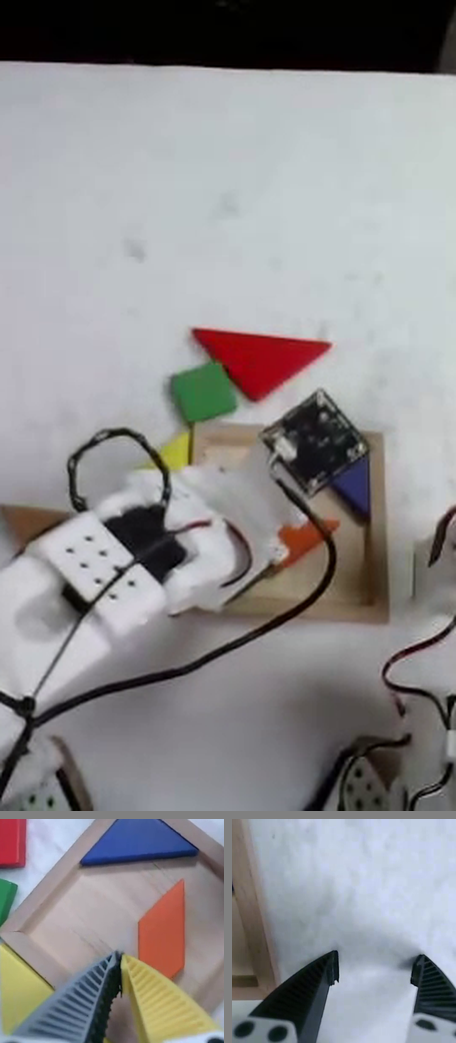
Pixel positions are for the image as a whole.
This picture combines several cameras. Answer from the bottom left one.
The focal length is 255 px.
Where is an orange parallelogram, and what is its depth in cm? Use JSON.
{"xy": [162, 928], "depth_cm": 14.9}
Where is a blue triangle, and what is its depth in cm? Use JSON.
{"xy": [138, 835], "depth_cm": 14.9}
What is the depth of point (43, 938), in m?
0.156
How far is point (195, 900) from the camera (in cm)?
15.1
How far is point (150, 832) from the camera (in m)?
0.149
